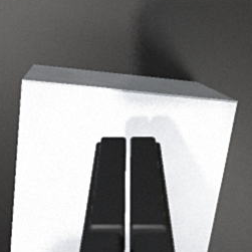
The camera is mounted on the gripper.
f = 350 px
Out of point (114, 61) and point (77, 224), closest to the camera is point (77, 224).
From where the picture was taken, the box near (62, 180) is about 143 mm away.
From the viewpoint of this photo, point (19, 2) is 166 mm away.
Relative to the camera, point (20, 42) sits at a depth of 172 mm.
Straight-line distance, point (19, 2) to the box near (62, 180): 89 mm.
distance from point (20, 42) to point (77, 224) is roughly 91 mm
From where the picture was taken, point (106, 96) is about 136 mm away.
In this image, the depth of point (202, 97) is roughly 143 mm.
